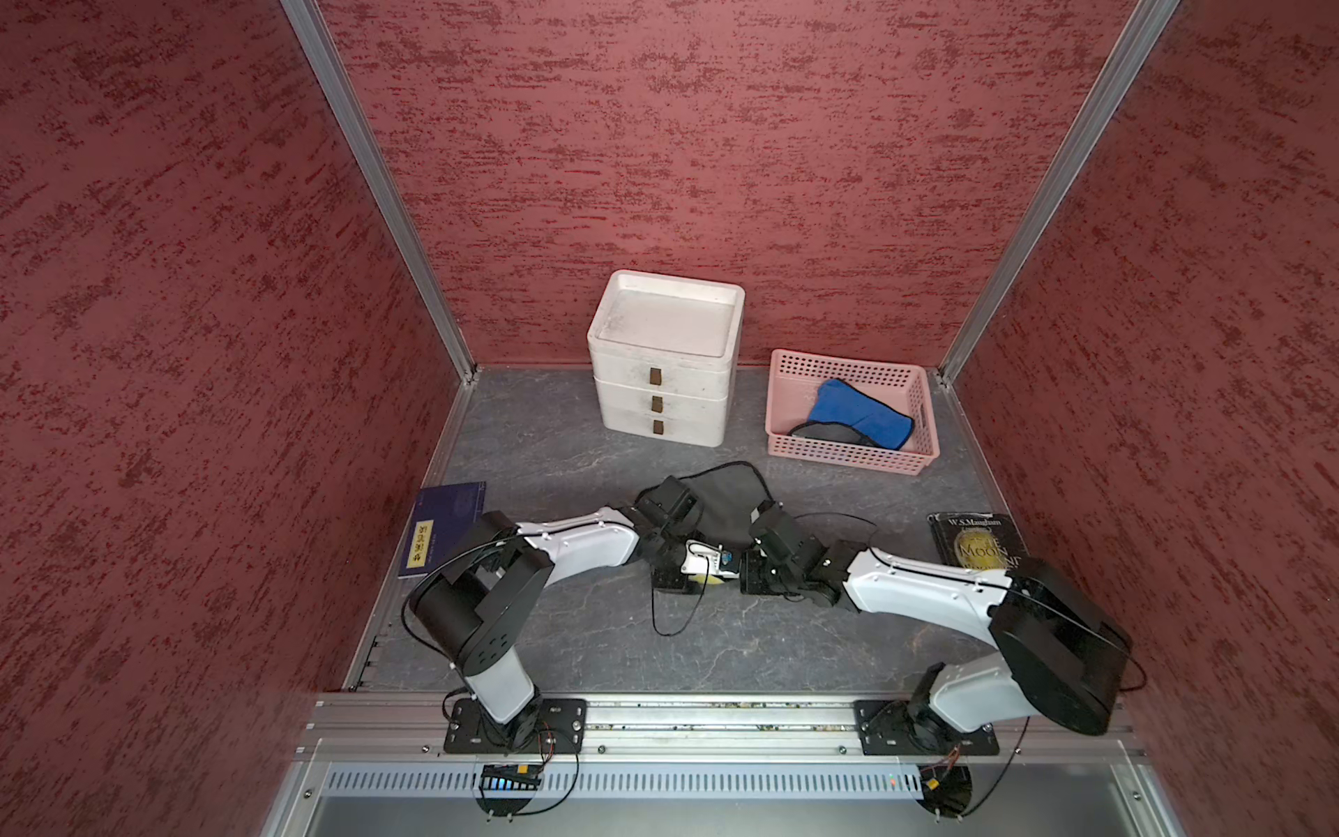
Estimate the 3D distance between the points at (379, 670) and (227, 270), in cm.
61.4
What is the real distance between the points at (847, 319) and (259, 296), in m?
1.058
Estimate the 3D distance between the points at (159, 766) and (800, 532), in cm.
76.9
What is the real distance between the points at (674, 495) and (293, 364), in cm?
57.8
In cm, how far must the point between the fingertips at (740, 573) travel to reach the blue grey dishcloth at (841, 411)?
46.3
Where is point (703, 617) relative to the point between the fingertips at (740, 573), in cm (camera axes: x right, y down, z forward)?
-6.5, 6.9, -1.8
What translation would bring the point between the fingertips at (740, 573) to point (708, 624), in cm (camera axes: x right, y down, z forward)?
-5.6, 7.7, -2.7
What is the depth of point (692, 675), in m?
0.805
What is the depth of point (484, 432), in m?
1.117
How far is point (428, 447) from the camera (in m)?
1.111
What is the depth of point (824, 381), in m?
1.195
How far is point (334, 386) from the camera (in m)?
0.806
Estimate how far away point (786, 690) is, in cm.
79.9
